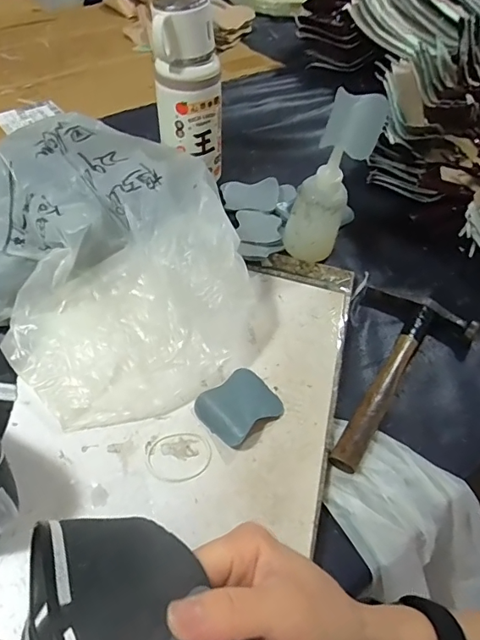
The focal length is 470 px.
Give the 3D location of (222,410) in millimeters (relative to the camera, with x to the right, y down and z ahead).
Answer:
(-16, 82, 430)

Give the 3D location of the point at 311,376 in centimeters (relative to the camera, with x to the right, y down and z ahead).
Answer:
(7.0, 5.6, 46.6)

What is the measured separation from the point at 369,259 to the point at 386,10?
1.489 ft

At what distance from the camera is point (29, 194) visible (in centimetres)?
50.8

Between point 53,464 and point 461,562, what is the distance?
1.302 ft

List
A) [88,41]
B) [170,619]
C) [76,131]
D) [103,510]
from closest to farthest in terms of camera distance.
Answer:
[170,619]
[103,510]
[76,131]
[88,41]

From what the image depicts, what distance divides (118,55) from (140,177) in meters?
0.485

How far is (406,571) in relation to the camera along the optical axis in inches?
15.20

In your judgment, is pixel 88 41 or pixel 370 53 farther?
pixel 88 41

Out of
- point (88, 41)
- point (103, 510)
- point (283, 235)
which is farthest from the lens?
point (88, 41)

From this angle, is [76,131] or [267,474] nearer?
[267,474]

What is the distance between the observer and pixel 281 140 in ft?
2.343

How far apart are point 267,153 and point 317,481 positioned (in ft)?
1.622

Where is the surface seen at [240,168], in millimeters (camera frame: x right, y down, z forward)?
(1, -226, 702)

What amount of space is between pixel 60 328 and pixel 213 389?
0.160 metres

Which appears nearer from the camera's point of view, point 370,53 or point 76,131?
point 76,131

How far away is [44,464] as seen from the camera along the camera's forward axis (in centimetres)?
38.8

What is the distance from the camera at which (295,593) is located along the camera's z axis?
0.218 m

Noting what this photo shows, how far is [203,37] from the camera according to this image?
516mm

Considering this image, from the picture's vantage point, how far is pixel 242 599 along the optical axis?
0.211 metres

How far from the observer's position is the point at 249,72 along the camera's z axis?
89.3 cm

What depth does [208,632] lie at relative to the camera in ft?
0.664

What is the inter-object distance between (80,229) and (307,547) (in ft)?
1.168
